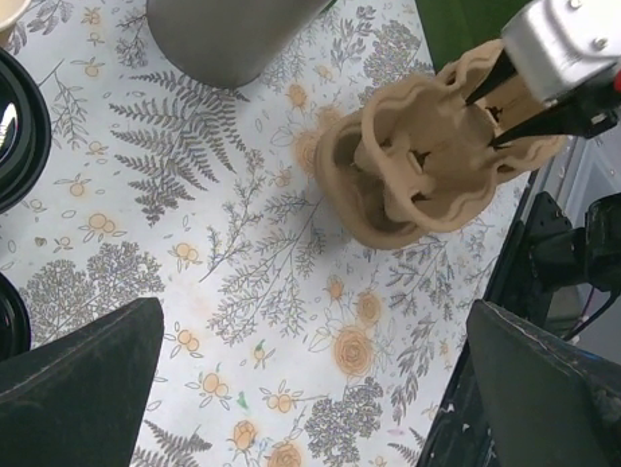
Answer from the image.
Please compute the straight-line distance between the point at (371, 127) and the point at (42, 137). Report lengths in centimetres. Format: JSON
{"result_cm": 19.5}

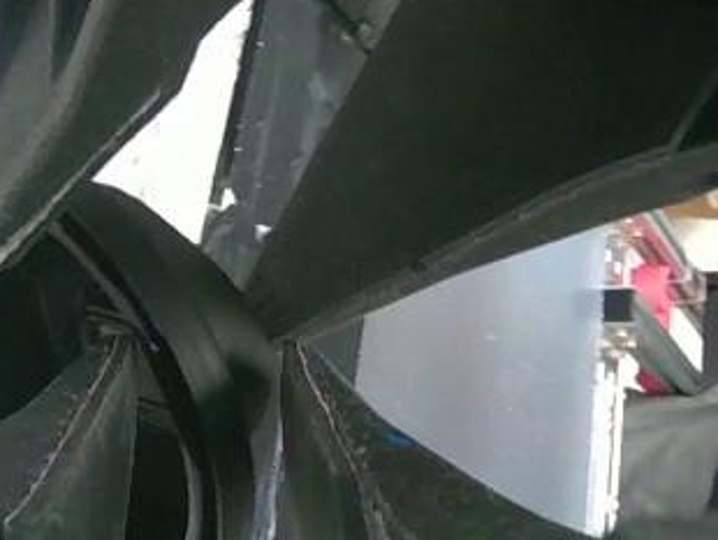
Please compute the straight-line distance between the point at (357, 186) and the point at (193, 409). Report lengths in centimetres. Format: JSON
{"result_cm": 4.6}

